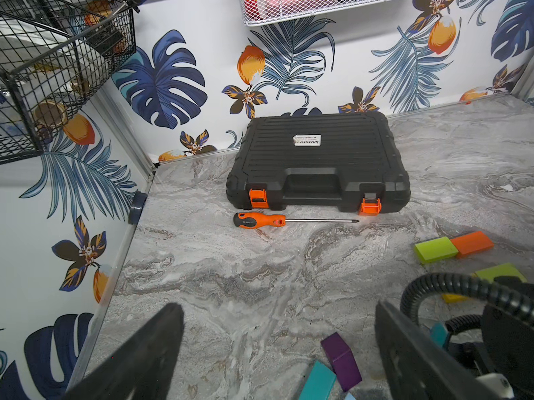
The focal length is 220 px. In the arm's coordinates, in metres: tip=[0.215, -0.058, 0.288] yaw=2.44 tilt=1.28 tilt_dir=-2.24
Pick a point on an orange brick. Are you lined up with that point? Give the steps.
Orange brick: at (472, 243)
Going straight down, the gripper lands at: (302, 398)
Gap right in the picture ≈ 0.305 m
Gap up in the picture ≈ 0.181 m
Picture right, in the arm's axes = (cos(yaw), sin(yaw)) = (cos(2.44), sin(2.44)) = (-0.764, 0.645)
Picture up, in the arm's axes = (-sin(yaw), cos(yaw)) = (-0.645, -0.764)
Move = gap right × picture right + gap up × picture up = 0.305 × (-0.764, 0.645) + 0.181 × (-0.645, -0.764) = (-0.350, 0.058) m
Goal = tip + move = (0.215, -0.058) + (-0.350, 0.058) = (-0.135, 0.000) m
Length of the move = √((-0.350)² + 0.058²) = 0.355 m
Lined up (within 0.02 m)? 0.355 ≥ 0.02, so no
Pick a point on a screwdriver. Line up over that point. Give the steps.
Screwdriver: at (245, 220)
Going straight down, the gripper lands at: (302, 398)
Gap right in the picture ≈ -0.097 m
Gap up in the picture ≈ 0.260 m
Picture right, in the arm's axes = (cos(yaw), sin(yaw)) = (cos(2.44), sin(2.44)) = (-0.764, 0.645)
Picture up, in the arm's axes = (-sin(yaw), cos(yaw)) = (-0.645, -0.764)
Move = gap right × picture right + gap up × picture up = -0.097 × (-0.764, 0.645) + 0.260 × (-0.645, -0.764) = (-0.094, -0.261) m
Goal = tip + move = (0.215, -0.058) + (-0.094, -0.261) = (0.121, -0.319) m
Length of the move = √((-0.094)² + (-0.261)²) = 0.277 m
Lined up before moving (within 0.02 m)? 0.277 ≥ 0.02, so no
